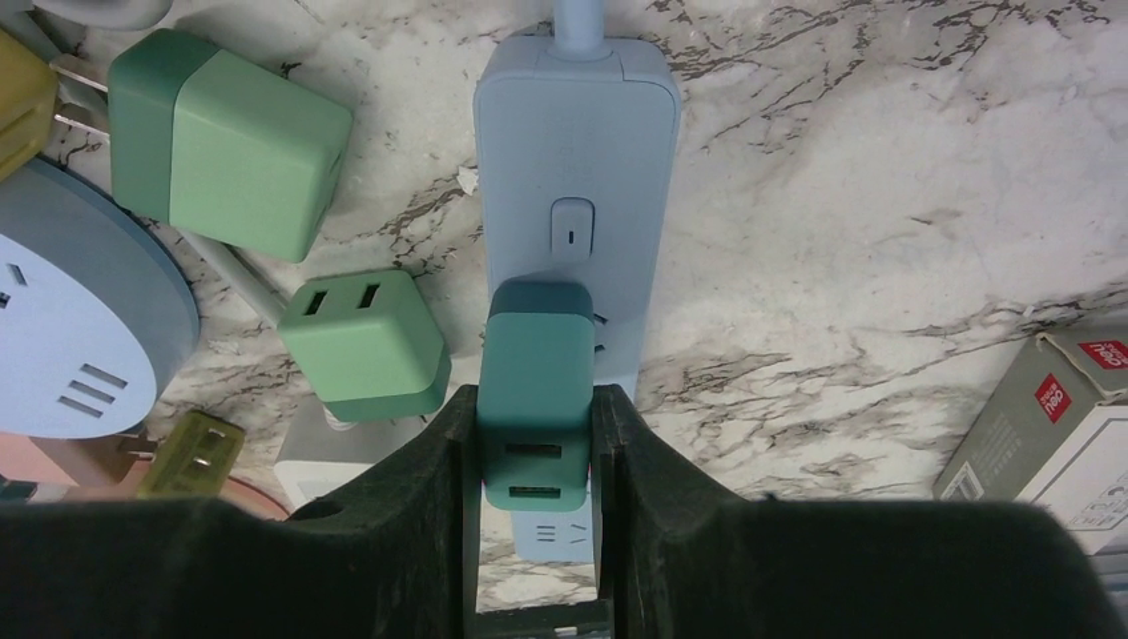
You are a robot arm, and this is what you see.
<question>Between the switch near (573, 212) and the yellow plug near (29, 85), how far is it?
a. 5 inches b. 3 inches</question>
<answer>a.</answer>
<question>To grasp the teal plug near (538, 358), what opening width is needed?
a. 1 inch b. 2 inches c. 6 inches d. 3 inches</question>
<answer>a.</answer>
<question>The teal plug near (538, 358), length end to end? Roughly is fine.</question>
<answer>2 inches</answer>
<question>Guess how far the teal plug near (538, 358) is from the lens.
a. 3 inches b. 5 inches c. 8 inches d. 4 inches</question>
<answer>b.</answer>
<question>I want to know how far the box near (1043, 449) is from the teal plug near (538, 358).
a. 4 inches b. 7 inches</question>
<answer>b.</answer>
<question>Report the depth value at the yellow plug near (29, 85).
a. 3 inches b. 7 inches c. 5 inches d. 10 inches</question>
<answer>c.</answer>
